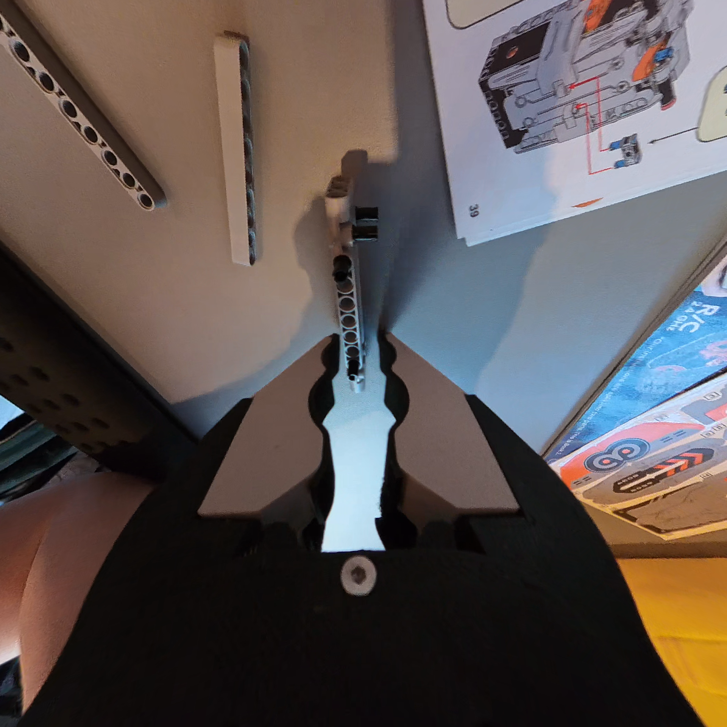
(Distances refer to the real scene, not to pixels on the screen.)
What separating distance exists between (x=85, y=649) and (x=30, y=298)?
0.627ft

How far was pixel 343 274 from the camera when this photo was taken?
0.360ft

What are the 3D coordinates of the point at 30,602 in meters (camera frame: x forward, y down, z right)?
(0.179, 0.140, -0.195)

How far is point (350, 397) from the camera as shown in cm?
18.5

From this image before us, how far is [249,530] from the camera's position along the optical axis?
0.061 meters

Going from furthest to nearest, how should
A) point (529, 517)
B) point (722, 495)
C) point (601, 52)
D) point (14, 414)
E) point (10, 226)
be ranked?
point (14, 414)
point (722, 495)
point (10, 226)
point (601, 52)
point (529, 517)

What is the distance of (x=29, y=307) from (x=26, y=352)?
0.029 metres

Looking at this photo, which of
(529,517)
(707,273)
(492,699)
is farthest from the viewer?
(707,273)

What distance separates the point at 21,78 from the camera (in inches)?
4.27

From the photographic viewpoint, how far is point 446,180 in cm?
10.9

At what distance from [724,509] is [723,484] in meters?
0.031

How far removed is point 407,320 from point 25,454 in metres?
0.754

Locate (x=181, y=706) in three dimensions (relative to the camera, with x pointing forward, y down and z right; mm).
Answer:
(38, 43, -23)

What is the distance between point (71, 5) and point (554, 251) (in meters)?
0.180

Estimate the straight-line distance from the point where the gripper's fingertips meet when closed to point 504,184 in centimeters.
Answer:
8.5

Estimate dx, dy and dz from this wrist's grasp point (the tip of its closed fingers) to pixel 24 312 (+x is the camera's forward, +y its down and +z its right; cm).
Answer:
(0.6, -1.4, -17.5)

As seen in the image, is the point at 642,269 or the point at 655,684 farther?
the point at 642,269

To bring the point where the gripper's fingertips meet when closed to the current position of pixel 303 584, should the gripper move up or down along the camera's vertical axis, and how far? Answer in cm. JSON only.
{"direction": "down", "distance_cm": 4.9}

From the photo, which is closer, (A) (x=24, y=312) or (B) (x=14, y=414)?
(A) (x=24, y=312)

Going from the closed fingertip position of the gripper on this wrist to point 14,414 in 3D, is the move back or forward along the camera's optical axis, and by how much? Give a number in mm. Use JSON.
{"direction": "forward", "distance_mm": 170}

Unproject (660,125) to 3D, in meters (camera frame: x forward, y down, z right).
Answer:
(0.091, -0.071, 0.088)

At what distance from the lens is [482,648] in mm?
43

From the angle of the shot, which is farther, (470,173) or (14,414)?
(14,414)

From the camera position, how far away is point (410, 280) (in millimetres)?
134

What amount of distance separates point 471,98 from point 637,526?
286 millimetres

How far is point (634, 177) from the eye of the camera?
0.099 metres

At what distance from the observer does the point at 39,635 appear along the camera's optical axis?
0.547ft
